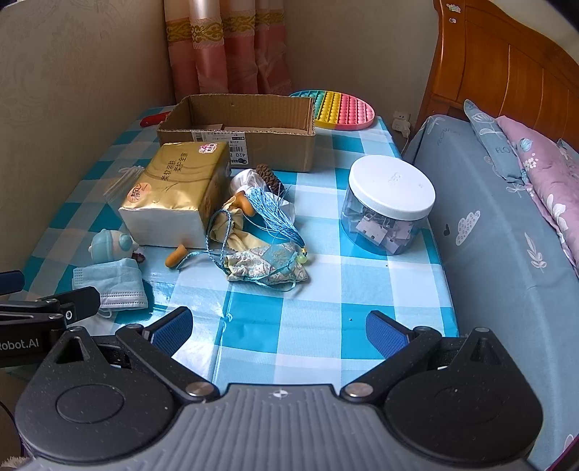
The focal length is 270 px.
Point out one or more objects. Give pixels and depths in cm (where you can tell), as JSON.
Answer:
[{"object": "folded blue face mask", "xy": [109, 284], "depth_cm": 22.3}, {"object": "orange earplug", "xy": [176, 255], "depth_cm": 26.9}, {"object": "gold tissue pack", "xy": [177, 192], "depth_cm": 25.8}, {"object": "small blue plush toy", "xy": [109, 246], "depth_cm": 23.7}, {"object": "open cardboard box", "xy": [239, 130]}, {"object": "rainbow pop-it mat", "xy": [340, 108], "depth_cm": 51.8}]

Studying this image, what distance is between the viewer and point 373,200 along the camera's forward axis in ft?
0.809

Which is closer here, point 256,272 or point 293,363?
point 293,363

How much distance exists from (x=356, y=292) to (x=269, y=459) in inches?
9.36

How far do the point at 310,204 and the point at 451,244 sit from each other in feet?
2.107

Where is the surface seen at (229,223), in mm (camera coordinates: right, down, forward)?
(-51, -25, 266)

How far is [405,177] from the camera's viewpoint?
0.270 metres

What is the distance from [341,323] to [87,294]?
21.0cm

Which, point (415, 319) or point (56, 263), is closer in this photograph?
point (415, 319)

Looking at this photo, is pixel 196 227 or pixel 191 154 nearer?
pixel 196 227

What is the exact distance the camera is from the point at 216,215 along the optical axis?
28.4 cm

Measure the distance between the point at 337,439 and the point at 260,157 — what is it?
1.188 feet

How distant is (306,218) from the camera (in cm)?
32.3

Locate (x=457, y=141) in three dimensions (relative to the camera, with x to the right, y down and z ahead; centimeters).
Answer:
(62.3, -37.8, 74.4)

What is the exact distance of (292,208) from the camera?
0.987 ft

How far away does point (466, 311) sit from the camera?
23.81 inches

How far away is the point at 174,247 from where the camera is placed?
0.953 feet

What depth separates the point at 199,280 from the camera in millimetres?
265
